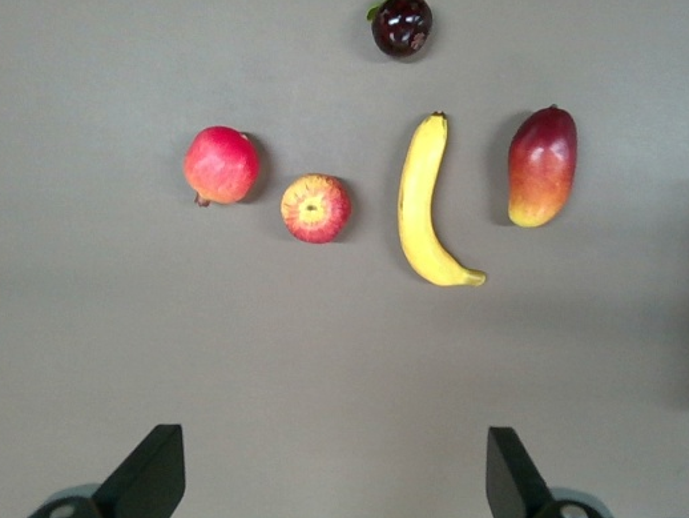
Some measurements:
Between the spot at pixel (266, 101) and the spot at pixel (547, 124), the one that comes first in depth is the spot at pixel (547, 124).
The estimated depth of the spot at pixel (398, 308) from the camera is 60.0 centimeters.
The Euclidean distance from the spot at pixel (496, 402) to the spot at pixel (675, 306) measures 22.9 centimeters.
